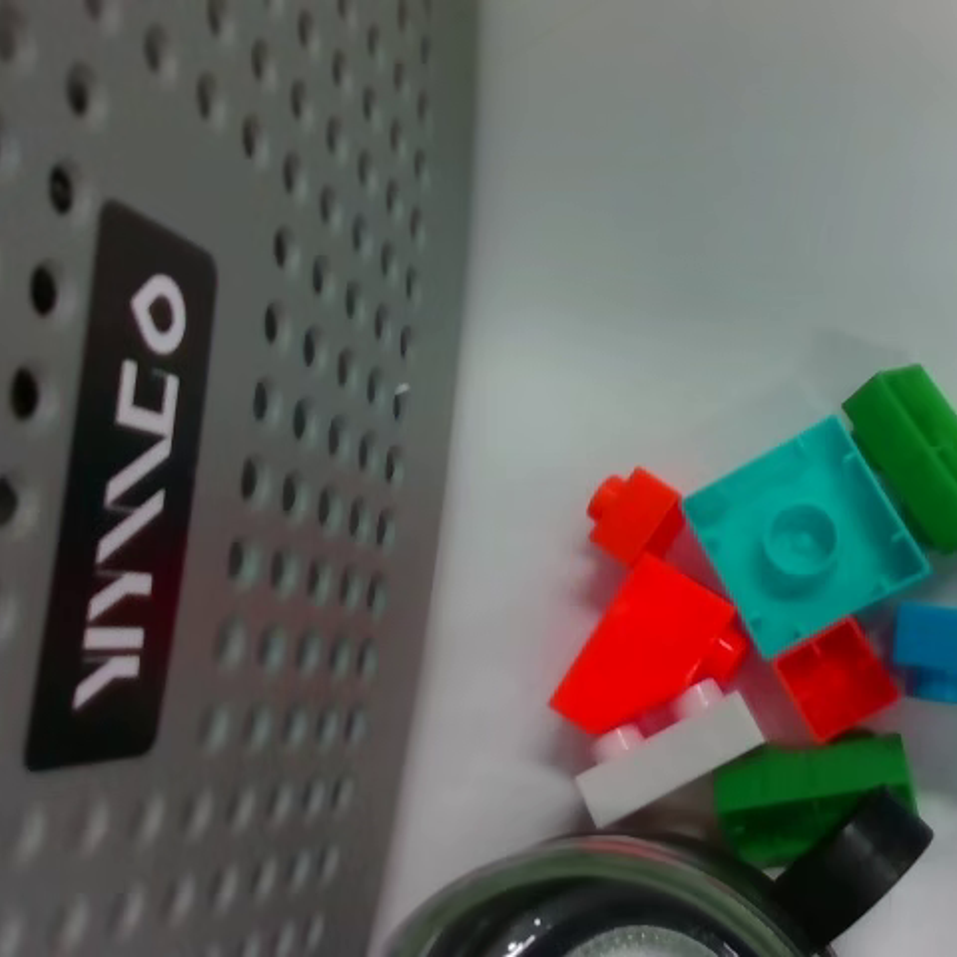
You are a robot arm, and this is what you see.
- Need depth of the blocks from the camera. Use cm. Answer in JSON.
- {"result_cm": 20.5}
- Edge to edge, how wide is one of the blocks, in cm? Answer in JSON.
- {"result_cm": 3.1}
